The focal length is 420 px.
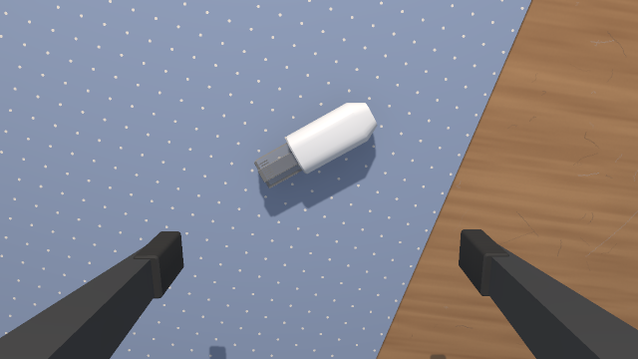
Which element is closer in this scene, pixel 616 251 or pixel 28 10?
pixel 28 10

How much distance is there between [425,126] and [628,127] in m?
0.086

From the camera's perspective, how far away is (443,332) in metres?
0.189

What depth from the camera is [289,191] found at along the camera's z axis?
0.560ft

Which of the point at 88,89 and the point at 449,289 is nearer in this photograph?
the point at 88,89

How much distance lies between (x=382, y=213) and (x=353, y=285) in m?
0.034

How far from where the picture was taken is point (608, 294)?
0.617 feet

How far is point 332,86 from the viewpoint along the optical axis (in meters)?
0.162

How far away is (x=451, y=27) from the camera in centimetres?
15.9

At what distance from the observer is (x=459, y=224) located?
17.9 centimetres

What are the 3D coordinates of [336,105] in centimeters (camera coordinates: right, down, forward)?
(0.7, -2.9, 16.4)

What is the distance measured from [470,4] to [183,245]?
0.149 meters

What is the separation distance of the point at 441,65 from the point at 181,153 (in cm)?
10.8

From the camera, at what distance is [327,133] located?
0.498ft

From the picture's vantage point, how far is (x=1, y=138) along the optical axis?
16.2 centimetres

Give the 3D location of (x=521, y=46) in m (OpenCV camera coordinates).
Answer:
(0.080, -0.053, 0.164)
